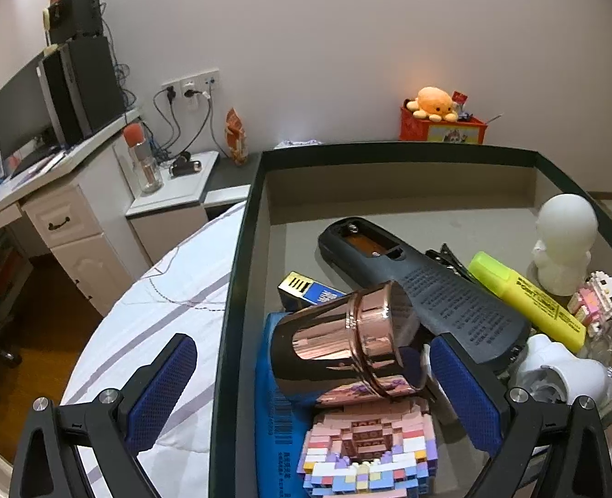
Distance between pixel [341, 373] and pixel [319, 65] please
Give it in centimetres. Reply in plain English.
Pixel [341, 373] and pixel [319, 65] sit about 112.5 centimeters from each other.
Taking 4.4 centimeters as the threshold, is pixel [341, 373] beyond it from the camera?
yep
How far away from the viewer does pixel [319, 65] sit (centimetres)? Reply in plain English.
The range from the camera to pixel [319, 65] is 92.9 centimeters.
